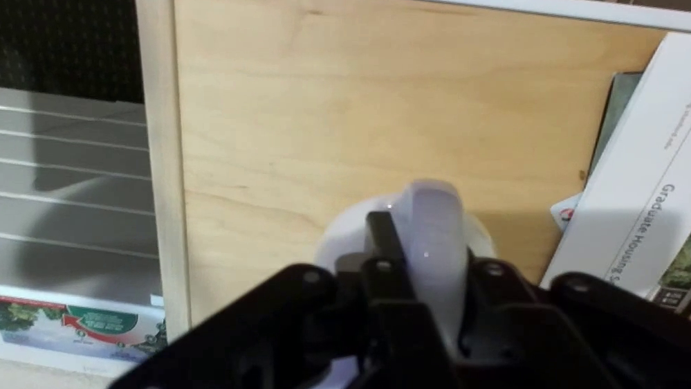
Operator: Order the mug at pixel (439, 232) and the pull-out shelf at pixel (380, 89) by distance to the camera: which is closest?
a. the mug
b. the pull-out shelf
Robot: a
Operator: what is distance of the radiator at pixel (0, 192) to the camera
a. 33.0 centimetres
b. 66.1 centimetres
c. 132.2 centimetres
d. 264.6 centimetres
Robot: b
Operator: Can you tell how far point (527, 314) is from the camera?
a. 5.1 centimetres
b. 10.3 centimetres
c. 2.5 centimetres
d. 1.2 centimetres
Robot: b
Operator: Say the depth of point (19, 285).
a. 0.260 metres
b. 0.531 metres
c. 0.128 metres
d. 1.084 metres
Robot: b
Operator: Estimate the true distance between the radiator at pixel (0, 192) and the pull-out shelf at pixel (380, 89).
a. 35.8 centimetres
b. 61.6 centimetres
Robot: b
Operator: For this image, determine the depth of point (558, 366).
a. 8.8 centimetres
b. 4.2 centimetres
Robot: a
